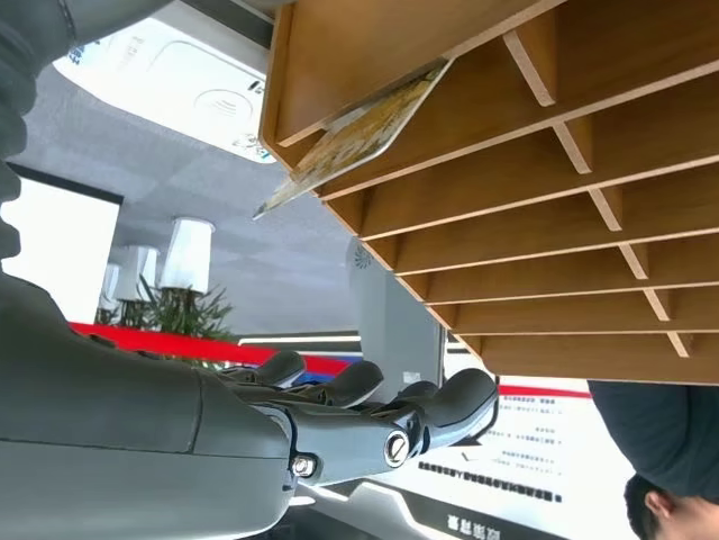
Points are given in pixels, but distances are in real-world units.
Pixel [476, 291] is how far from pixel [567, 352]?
They're about 59mm apart.
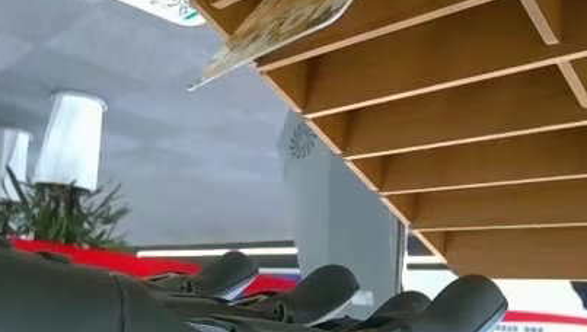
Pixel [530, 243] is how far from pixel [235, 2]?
They're about 158mm apart.
